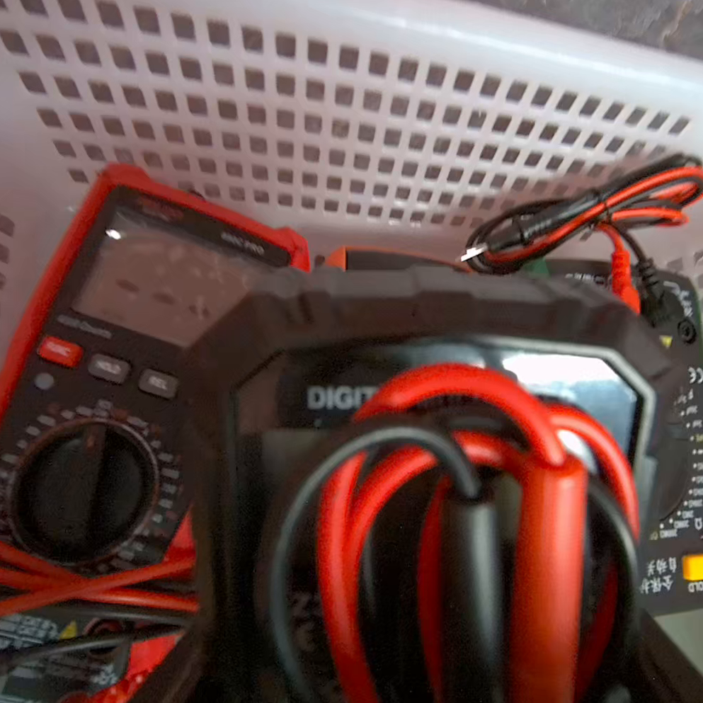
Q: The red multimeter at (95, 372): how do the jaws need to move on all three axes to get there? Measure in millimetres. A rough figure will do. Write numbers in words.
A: One hundred three millimetres left, nine millimetres up, seventy millimetres forward.
